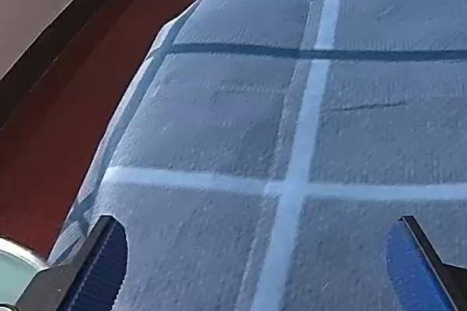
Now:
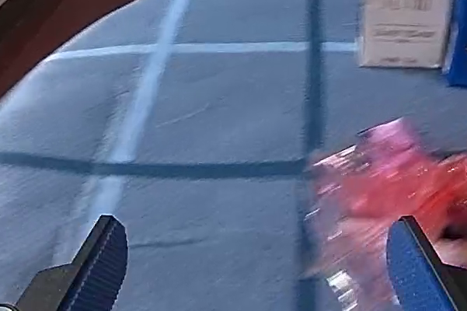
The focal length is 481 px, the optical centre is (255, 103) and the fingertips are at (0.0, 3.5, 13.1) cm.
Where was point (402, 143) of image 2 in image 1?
out of view
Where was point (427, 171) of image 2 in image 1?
out of view
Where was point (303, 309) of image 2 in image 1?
out of view
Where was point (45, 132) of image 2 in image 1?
[245, 28]
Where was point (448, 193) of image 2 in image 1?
out of view
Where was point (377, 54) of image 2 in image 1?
out of view
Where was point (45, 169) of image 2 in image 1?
[253, 54]
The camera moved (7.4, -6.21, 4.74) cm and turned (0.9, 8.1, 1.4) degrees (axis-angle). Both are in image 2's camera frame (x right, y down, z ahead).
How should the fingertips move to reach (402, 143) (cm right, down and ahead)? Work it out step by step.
Same point in image 1: out of view, so can't triangulate
Estimated depth ≈ 18.6 cm
Right of the camera ≈ 5.9 cm
Down from the camera ≈ 1.6 cm
Offset = (right, down, depth) − fingertips = (5.9, 1.6, 18.6) − (0.0, 3.5, 13.1) = (5.9, -1.9, 5.5) cm
If I closed now, would that point be between the fingertips? no
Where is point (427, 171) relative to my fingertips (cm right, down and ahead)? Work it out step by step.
Same point in image 1: out of view, so can't triangulate
Estimated depth ≈ 17.2 cm
Right of the camera ≈ 6.5 cm
Down from the camera ≈ 2.6 cm
Offset = (right, down, depth) − fingertips = (6.5, 2.6, 17.2) − (0.0, 3.5, 13.1) = (6.5, -0.9, 4.1) cm
If I closed now, would that point be between the fingertips? no
